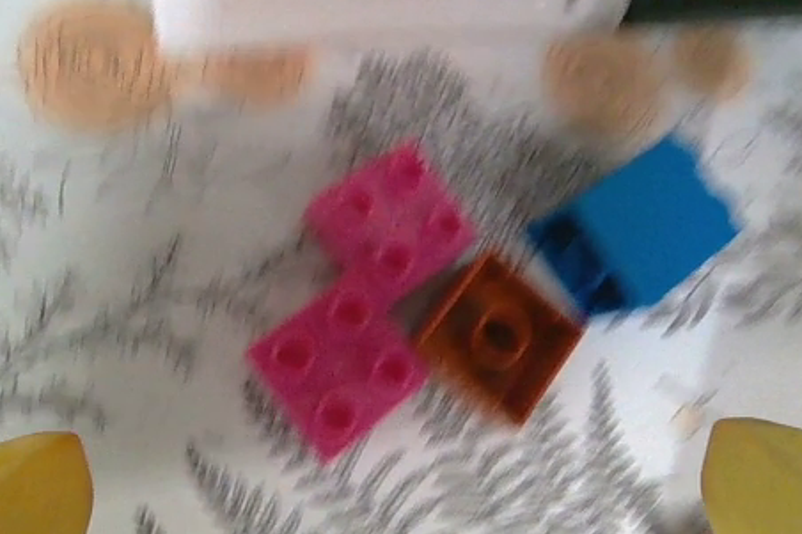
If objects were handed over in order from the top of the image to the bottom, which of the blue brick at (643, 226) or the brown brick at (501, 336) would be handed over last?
the brown brick
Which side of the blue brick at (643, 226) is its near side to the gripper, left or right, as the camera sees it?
left
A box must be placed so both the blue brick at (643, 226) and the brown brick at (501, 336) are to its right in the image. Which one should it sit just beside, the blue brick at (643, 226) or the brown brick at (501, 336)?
the brown brick
